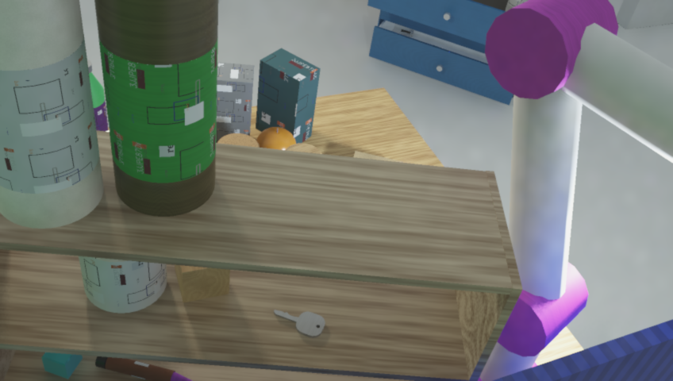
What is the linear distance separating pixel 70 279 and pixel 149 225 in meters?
0.182

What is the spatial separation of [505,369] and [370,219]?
44.7 centimetres

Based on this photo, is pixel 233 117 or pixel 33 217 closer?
pixel 33 217

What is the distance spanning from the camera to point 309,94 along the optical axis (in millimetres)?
1325

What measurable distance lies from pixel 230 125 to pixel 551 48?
2.444 ft

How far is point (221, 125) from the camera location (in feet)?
4.280

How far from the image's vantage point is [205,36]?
19.99 inches

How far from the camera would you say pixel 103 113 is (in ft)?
4.103

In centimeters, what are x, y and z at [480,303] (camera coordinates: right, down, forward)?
(14.1, 11.1, 68.1)

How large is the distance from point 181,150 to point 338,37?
263.2 cm

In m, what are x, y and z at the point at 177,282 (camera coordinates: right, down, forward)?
(-0.168, 0.097, 0.735)

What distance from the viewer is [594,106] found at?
700 millimetres

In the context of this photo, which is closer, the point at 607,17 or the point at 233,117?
the point at 607,17

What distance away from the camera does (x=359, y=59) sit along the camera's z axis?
299.5cm

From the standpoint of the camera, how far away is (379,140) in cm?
144.2

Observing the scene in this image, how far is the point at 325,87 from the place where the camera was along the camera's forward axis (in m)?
2.810

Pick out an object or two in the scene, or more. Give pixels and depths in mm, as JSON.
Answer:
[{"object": "cube", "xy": [61, 363], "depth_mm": 776}]

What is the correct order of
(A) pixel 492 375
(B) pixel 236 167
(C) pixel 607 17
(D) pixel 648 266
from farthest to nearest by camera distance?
(D) pixel 648 266 > (A) pixel 492 375 > (C) pixel 607 17 > (B) pixel 236 167
